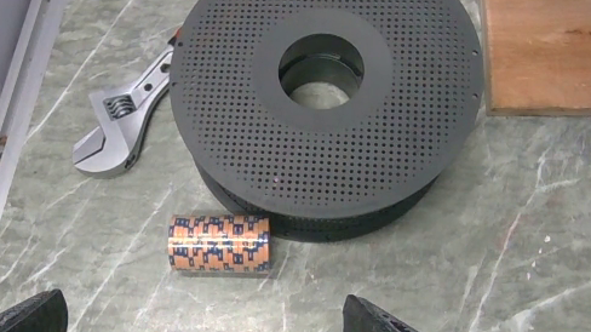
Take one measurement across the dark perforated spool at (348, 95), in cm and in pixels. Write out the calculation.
Real span ≈ 19.4 cm
Edges: (171, 95), (480, 95)
Span in pixels = 480 - 171 = 309 px
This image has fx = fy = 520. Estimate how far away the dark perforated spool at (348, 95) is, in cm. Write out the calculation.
Depth = focal length · real span / span in pixels = 520 · 19.4 / 309 = 32.6 cm
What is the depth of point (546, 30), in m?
0.379
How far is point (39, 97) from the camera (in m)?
0.436
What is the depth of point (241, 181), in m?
0.325
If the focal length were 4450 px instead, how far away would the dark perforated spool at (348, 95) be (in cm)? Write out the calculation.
Depth = focal length · real span / span in pixels = 4450 · 19.4 / 309 = 279.4 cm
